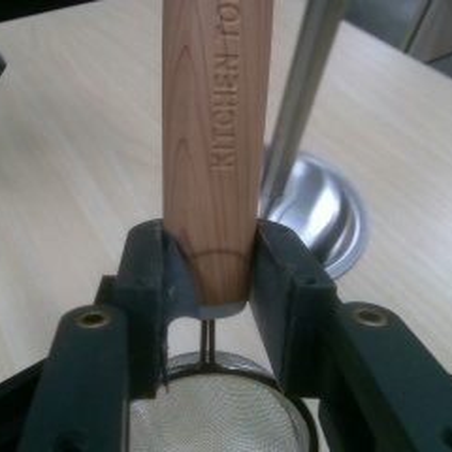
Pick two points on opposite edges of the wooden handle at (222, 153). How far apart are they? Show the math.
Real span ≈ 2.2 cm
Opposite edges: (162, 153), (258, 153)
Apparent span = 258 - 162 = 96 px
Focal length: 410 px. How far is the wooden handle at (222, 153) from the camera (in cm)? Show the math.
Distance = focal length · real span / apparent span = 410 · 2.2 / 96 = 9.4 cm
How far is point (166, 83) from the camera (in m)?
0.090
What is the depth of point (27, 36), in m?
0.473
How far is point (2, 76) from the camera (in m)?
0.421
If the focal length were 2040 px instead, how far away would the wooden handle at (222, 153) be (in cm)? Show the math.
Distance = focal length · real span / apparent span = 2040 · 2.2 / 96 = 46.8 cm
